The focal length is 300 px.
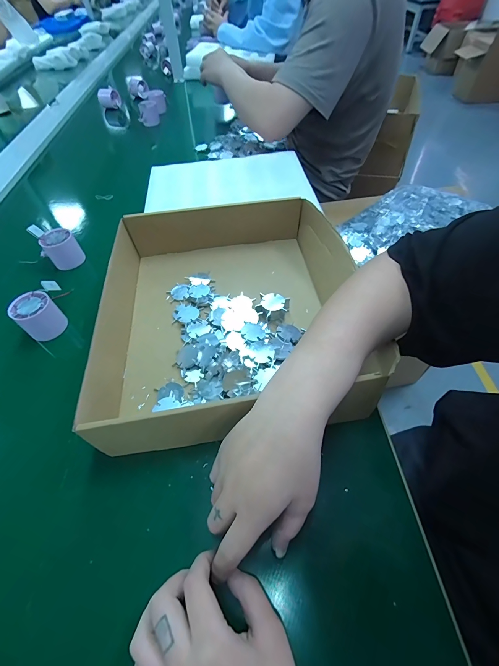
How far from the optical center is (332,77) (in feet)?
2.126

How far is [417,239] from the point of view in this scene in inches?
11.41

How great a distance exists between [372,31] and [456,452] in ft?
2.777

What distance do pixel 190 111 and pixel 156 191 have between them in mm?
981

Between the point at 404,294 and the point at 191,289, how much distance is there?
0.969ft

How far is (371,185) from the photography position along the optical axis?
129.4 centimetres

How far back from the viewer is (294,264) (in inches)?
19.43

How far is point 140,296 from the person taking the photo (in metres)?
0.471

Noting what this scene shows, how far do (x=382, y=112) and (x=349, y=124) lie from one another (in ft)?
0.377

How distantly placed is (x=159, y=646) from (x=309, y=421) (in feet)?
0.613

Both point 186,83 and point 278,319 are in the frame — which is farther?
point 186,83

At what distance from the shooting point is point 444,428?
0.409 metres

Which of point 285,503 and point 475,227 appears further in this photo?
point 475,227

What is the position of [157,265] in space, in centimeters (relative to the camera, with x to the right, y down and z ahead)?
(-15.8, -11.5, 51.0)

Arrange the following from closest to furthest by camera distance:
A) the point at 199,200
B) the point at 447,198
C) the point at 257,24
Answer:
the point at 199,200
the point at 447,198
the point at 257,24

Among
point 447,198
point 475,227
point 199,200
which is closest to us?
point 475,227

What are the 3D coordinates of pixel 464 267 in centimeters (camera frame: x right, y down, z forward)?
(18.0, -5.5, 24.9)

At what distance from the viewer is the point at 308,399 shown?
234 millimetres

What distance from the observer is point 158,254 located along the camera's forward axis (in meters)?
0.528

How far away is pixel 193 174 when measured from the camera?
0.662m

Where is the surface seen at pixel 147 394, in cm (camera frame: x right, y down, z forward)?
(-12.6, 7.6, 36.6)

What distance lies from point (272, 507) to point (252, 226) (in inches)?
17.08

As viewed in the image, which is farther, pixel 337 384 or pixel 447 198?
pixel 447 198
